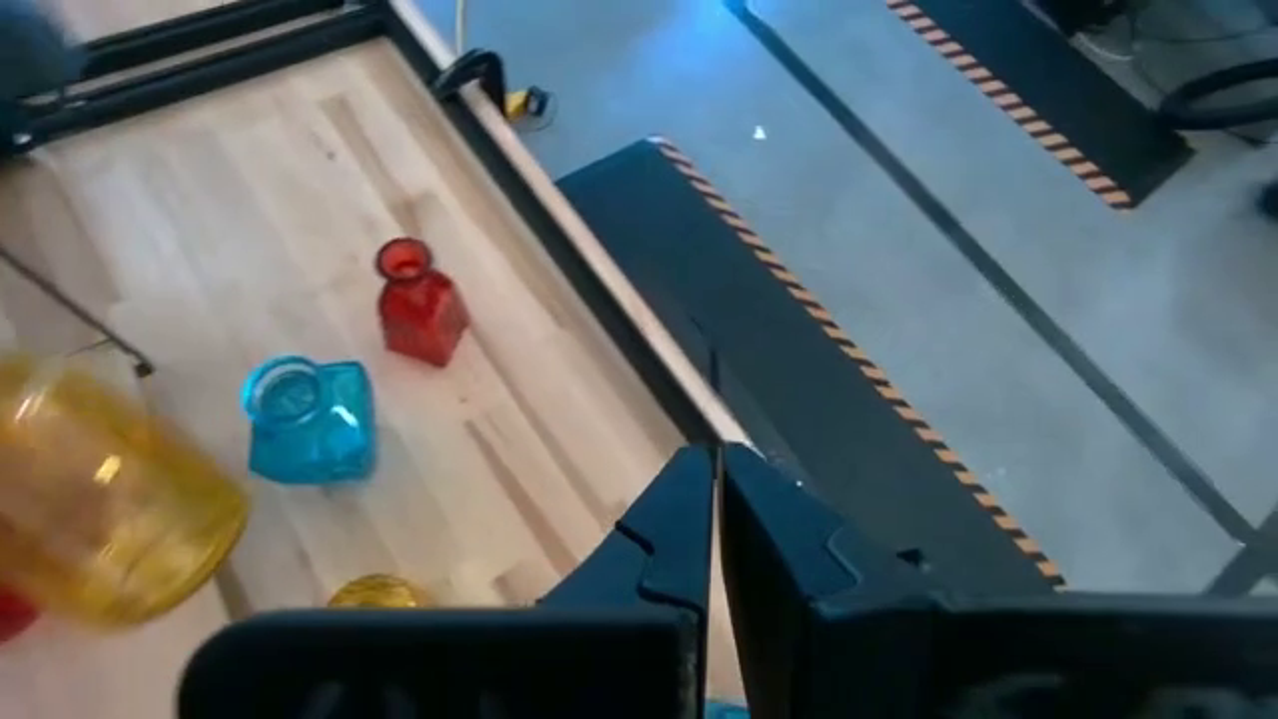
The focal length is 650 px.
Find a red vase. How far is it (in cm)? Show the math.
Location: (420, 302)
Edges: (378, 304), (459, 300)
Span in pixels = √((459 - 378)² + (304 - 300)²) = 81 px
Physical span ≈ 5.7 cm
Distance = focal length · physical span / span in pixels = 650 · 5.7 / 81 = 45.7 cm
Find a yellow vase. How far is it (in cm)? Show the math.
Location: (122, 502)
Edges: (123, 398), (123, 624)
Span in pixels = 624 - 398 = 226 px
Physical span ≈ 7.5 cm
Distance = focal length · physical span / span in pixels = 650 · 7.5 / 226 = 21.6 cm
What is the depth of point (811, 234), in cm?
172.6
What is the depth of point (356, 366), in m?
0.415
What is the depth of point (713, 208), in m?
1.685
